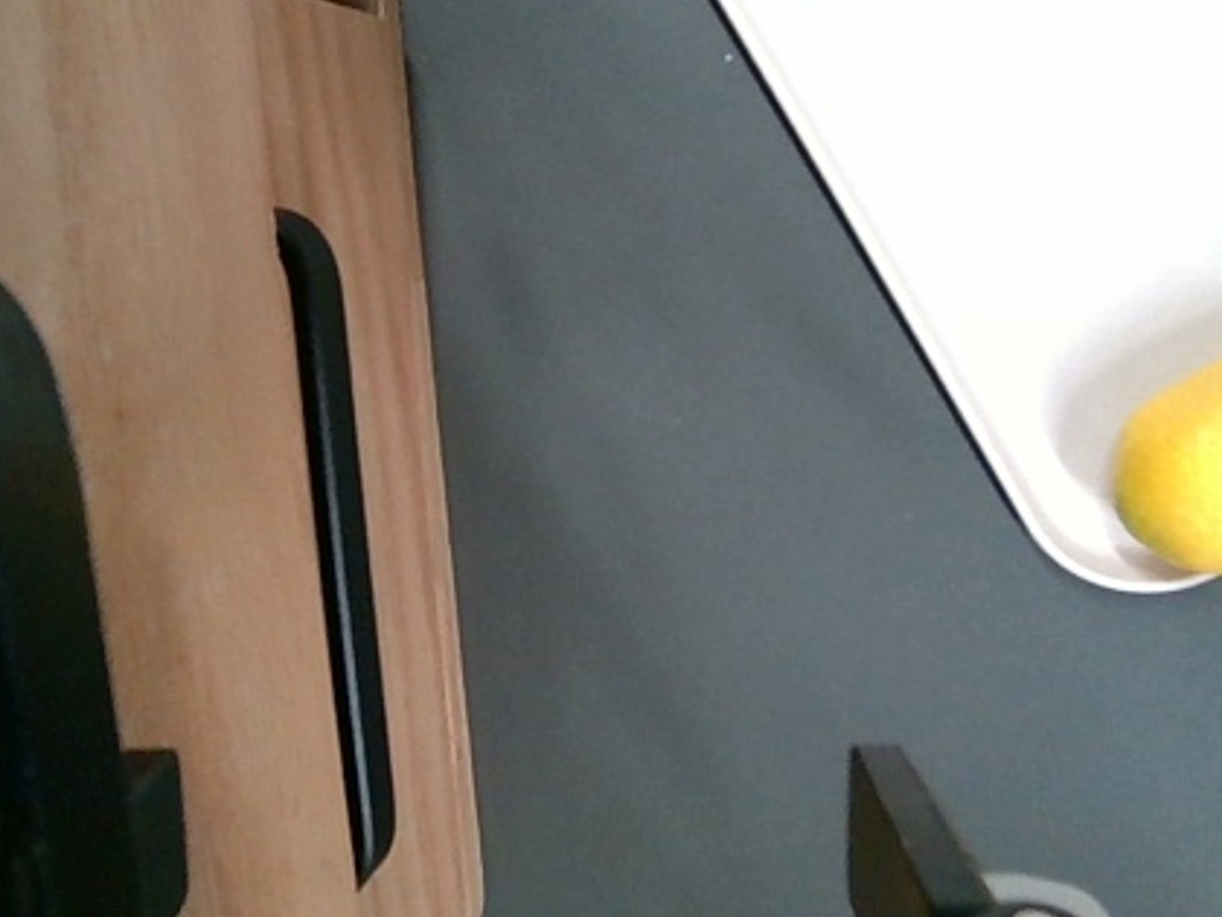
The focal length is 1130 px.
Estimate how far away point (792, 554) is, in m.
0.363
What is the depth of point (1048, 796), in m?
0.353
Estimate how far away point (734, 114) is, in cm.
34.4
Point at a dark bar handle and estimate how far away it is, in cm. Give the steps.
Position in the image: (309, 257)
Edge pixels: (304, 216), (382, 861)
Apparent size = sqrt((382 - 304)^2 + (861 - 216)^2) = 650 px
Real size: about 15.7 cm
Distance from the camera = focal length * real size / apparent size = 1130 * 15.7 / 650 = 27.3 cm
